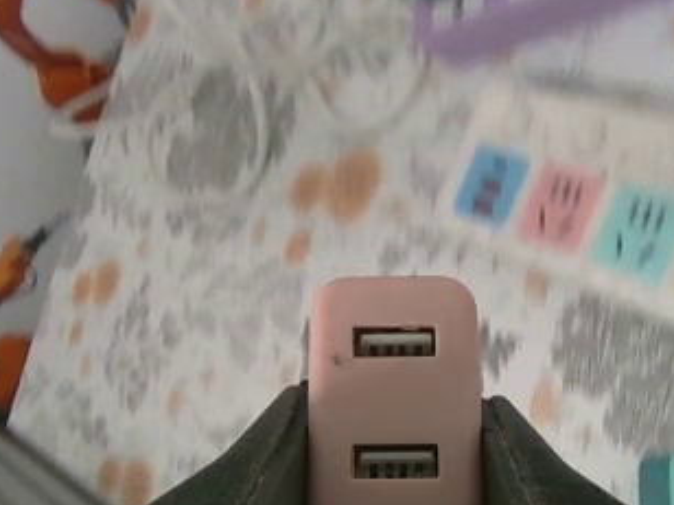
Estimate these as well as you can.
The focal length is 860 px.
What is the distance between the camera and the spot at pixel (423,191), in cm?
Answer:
47.4 cm
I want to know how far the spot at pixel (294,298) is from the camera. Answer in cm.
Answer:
53.2 cm
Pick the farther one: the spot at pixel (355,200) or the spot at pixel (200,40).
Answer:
the spot at pixel (200,40)
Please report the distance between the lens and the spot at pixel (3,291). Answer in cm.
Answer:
84.2 cm
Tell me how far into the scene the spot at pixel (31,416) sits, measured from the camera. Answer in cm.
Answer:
75.3 cm
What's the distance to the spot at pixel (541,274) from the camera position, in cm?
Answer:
40.1 cm
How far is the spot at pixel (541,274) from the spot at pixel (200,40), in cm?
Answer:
40.7 cm
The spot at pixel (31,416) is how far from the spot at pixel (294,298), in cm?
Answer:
34.2 cm
